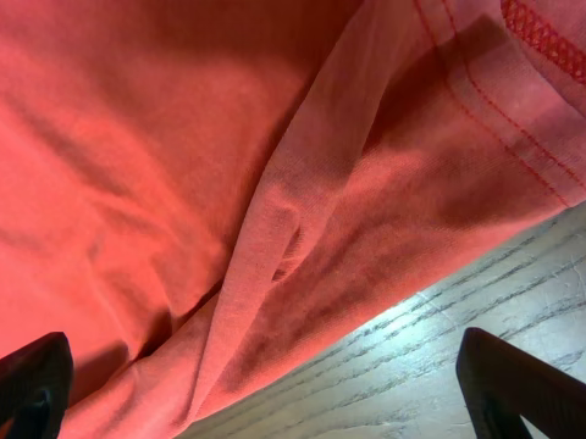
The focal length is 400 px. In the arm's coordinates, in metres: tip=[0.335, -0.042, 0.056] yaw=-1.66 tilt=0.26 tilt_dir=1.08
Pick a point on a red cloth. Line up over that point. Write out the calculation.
Red cloth: pixel (187, 174)
Going straight down, the gripper lands at: (300, 259)
Error right in the picture ≈ -0.047 m
Error up in the picture ≈ 0.029 m
Picture right, in the arm's axes = (cos(yaw), sin(yaw)) = (cos(-1.66), sin(-1.66)) = (-0.089, -0.996)
Picture up, in the arm's axes = (-sin(yaw), cos(yaw)) = (0.996, -0.089)
Move = error right * picture right + error up * picture up = -0.047 * (-0.089, -0.996) + 0.029 * (0.996, -0.089) = (0.033, 0.044) m
Goal = tip + move = (0.335, -0.042) + (0.033, 0.044) = (0.368, 0.002) m
Length of the move = sqrt(0.033^2 + 0.044^2) = 0.055 m
Lined up already (within 0.02 m)? 0.055 >= 0.02, so no
